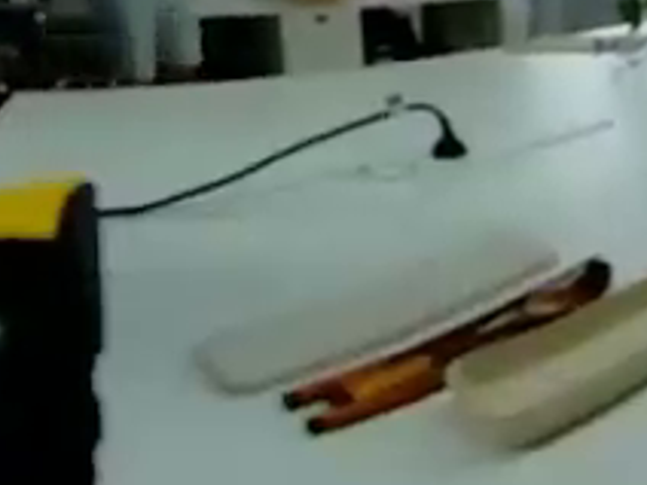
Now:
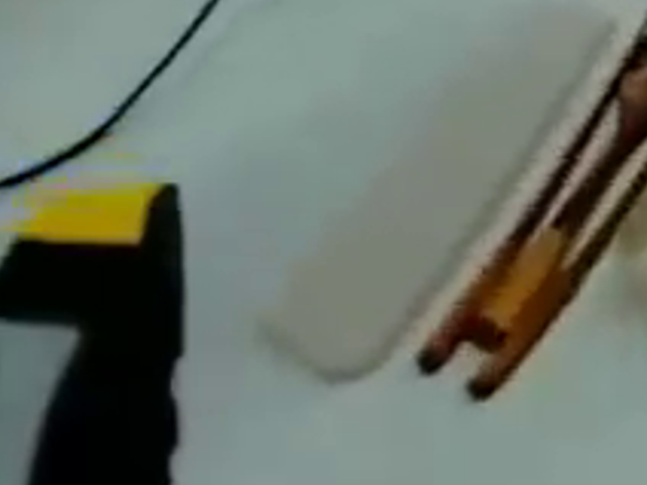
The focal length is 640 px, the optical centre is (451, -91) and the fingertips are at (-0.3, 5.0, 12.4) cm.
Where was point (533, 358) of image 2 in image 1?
[367, 424]
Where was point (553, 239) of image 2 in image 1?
[425, 362]
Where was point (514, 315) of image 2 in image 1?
[370, 394]
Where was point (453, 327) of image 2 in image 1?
[320, 386]
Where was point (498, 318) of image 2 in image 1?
[357, 392]
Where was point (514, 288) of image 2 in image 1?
[379, 378]
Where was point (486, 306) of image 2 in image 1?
[354, 382]
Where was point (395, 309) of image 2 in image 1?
[292, 369]
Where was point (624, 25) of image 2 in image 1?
[564, 261]
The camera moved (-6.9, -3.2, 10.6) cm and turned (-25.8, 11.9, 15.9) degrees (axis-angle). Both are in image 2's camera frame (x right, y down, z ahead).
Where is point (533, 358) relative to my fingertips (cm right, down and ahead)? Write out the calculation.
Same point in image 1: (367, 424)
Lens distortion: too large to triangulate
Depth ≈ 18.1 cm
Right of the camera ≈ 2.9 cm
Down from the camera ≈ 15.6 cm
Offset = (right, down, depth) − fingertips = (2.9, 15.6, 18.1) − (-0.3, 5.0, 12.4) = (3.2, 10.6, 5.7) cm
If I closed now, would that point be between the fingertips? no
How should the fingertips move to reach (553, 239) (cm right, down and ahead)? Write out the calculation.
Same point in image 1: (425, 362)
Lens distortion: too large to triangulate
Depth ≈ 22.0 cm
Right of the camera ≈ 3.9 cm
Down from the camera ≈ 12.7 cm
Offset = (right, down, depth) − fingertips = (3.9, 12.7, 22.0) − (-0.3, 5.0, 12.4) = (4.2, 7.7, 9.6) cm
If I closed now, would that point be between the fingertips? no
